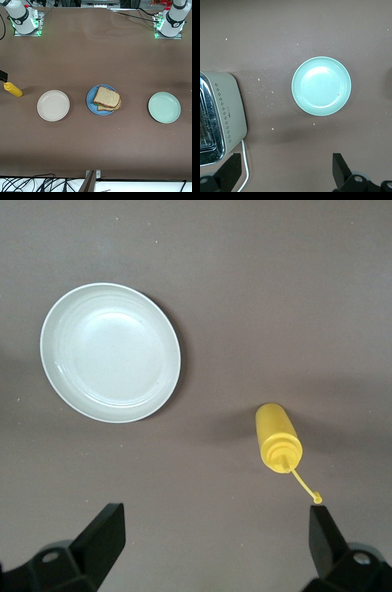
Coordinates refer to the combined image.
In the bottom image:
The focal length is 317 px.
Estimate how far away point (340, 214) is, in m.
0.42
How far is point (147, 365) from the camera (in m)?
0.47
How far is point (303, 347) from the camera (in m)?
0.47
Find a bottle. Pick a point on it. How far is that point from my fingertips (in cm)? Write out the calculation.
Where the fingertips would meet: at (219, 512), depth ≈ 16.4 cm
Bottle: at (276, 436), depth ≈ 35.7 cm
Forward = object depth − fingertip depth = 35.7 − 16.4 = 19.3 cm
Right of the fingertips ≈ 5.1 cm
Down from the fingertips ≈ -1.6 cm
Total distance = √(forward² + right² + down²) = √(19.3² + 5.1² + (-1.6)²) = 20.0 cm
